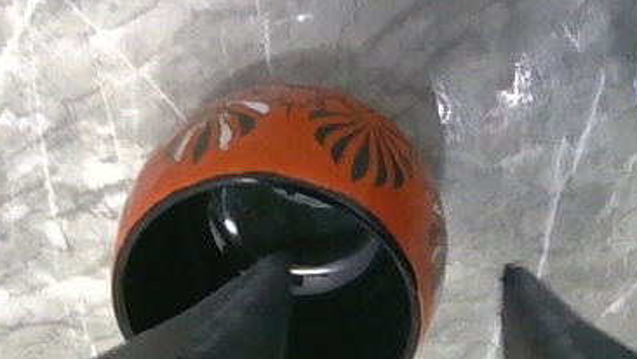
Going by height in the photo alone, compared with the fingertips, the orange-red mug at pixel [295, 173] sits higher.
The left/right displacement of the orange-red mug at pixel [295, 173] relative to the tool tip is 2 centimeters left.
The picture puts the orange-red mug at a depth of 14 centimeters.
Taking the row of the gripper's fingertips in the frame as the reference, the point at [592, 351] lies below it.
